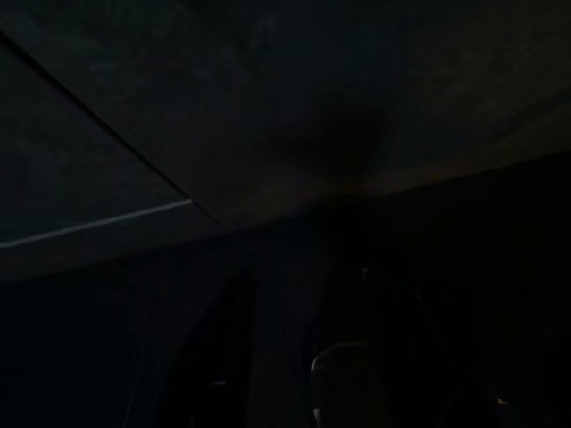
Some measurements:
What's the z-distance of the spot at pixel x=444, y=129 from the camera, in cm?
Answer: 27.2 cm
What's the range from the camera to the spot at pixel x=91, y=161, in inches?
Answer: 7.8 in
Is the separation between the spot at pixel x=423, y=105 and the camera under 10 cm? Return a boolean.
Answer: False
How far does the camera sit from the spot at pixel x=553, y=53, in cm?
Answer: 19.0 cm
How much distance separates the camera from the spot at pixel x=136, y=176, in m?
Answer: 0.232 m
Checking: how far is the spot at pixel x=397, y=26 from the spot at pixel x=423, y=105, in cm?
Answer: 8.8 cm
